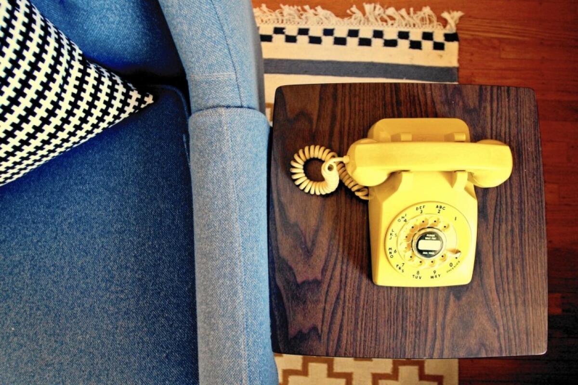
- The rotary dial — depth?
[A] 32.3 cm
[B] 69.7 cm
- B
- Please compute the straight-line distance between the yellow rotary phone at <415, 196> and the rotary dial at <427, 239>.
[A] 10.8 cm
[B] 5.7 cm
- B
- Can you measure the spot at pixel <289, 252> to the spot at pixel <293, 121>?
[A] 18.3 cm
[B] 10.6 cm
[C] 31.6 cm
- A
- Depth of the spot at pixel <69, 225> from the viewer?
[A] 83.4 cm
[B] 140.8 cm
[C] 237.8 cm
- A
